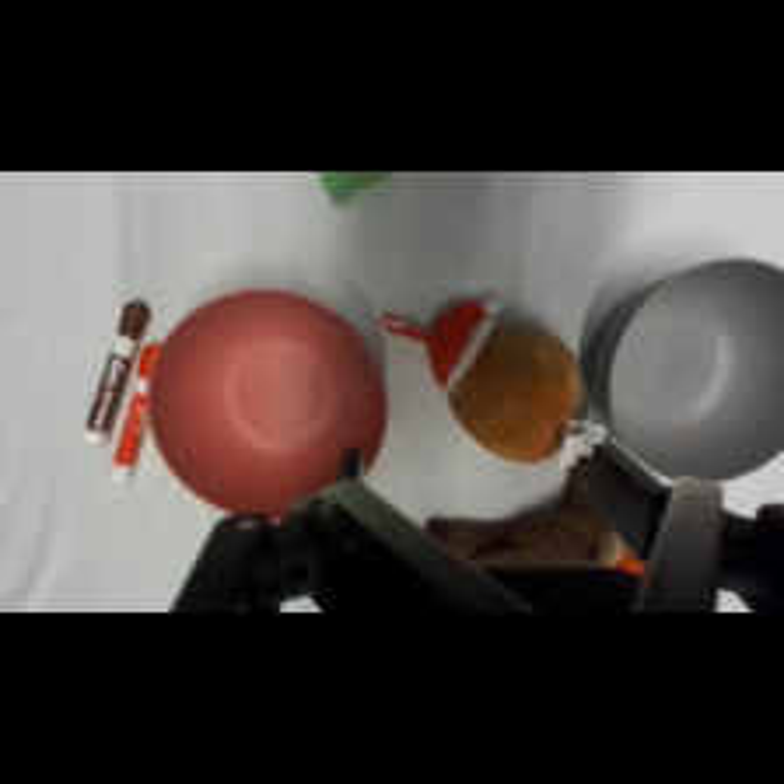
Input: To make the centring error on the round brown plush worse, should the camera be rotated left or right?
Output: Left
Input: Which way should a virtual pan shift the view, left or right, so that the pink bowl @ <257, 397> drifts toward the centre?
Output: Left
